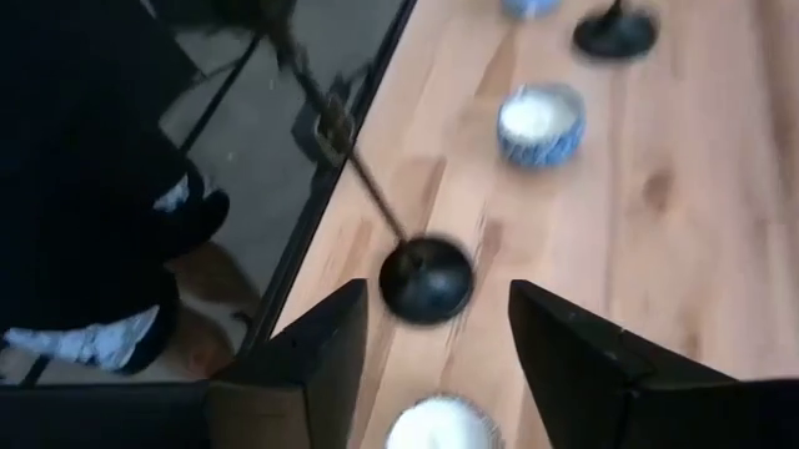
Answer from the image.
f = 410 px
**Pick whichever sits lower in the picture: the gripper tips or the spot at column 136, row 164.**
the gripper tips

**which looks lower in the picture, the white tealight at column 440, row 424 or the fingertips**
the white tealight at column 440, row 424

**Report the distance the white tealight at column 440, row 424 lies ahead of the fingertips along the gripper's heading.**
65 millimeters

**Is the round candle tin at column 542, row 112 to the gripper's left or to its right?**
right

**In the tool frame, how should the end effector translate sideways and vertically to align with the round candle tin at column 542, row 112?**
87 millimeters right, 29 millimeters up

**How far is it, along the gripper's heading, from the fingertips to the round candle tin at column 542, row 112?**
209 millimeters

